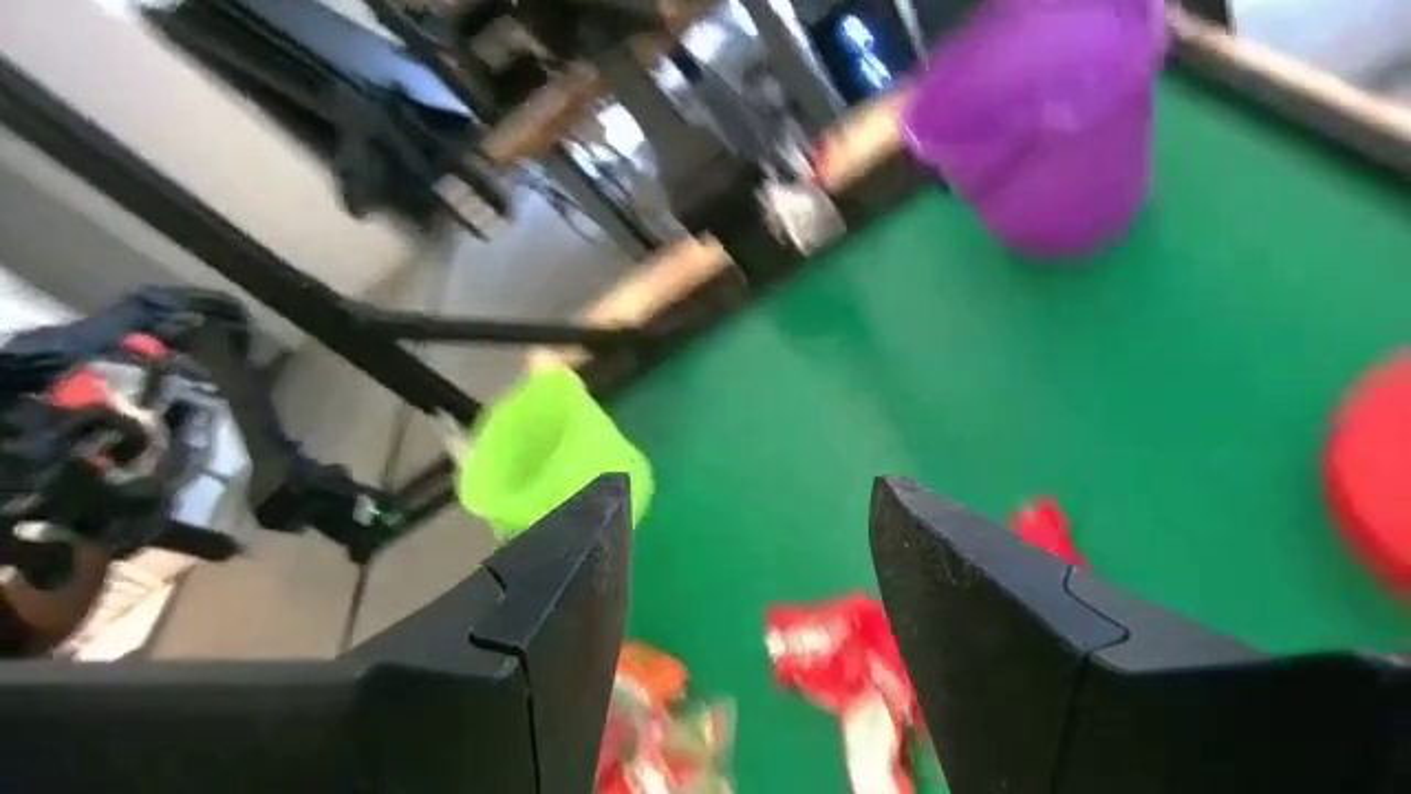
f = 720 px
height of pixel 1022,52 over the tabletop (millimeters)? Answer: about 102 millimetres
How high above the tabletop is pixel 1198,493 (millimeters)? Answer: about 0 millimetres
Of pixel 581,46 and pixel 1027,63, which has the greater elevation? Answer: pixel 581,46
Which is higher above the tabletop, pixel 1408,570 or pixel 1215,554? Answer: pixel 1408,570
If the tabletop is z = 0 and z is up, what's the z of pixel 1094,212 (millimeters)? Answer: about 45 millimetres
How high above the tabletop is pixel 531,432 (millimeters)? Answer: about 81 millimetres
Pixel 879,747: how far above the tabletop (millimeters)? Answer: about 19 millimetres
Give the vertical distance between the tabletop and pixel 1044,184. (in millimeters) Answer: about 92 millimetres
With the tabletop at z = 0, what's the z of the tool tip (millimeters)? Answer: about 338 millimetres
